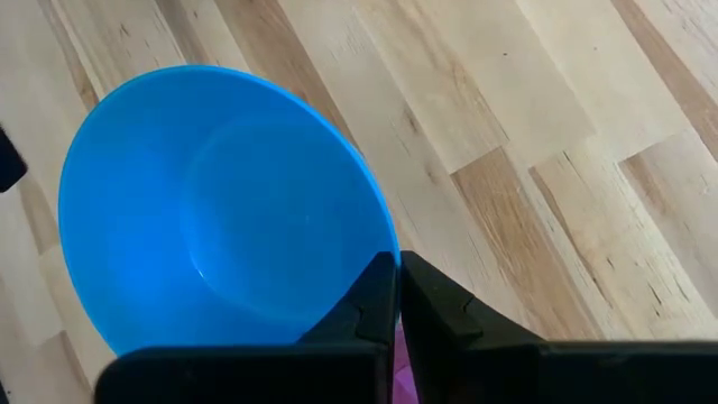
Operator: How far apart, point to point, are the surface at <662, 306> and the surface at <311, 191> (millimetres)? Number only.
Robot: 225
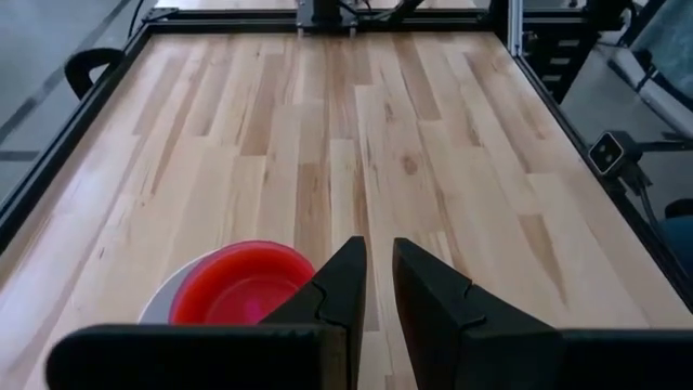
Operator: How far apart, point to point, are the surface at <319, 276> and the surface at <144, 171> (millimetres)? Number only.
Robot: 481
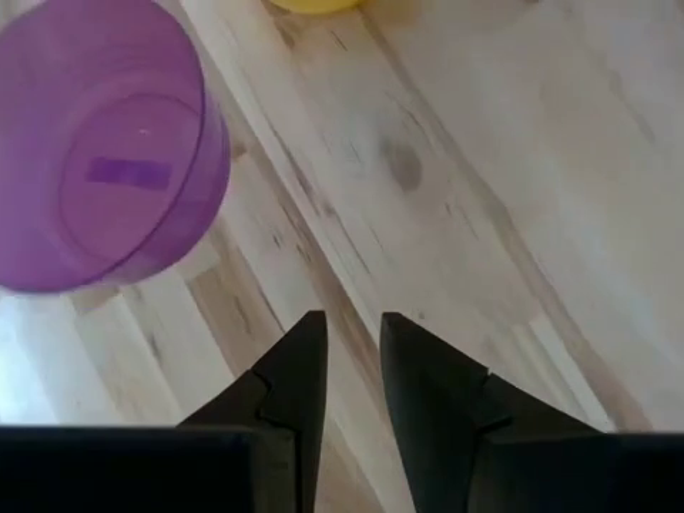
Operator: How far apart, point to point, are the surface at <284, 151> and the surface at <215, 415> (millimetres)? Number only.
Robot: 236
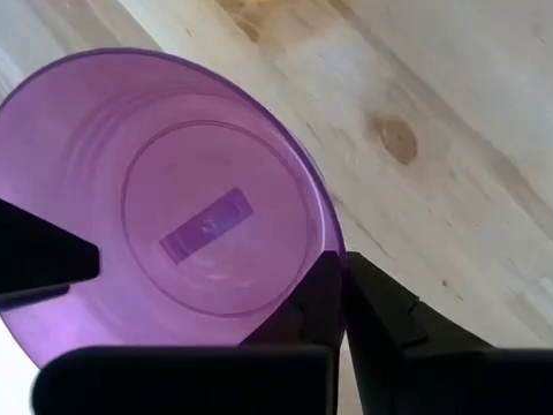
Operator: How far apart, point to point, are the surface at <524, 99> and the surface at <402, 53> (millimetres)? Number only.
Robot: 66
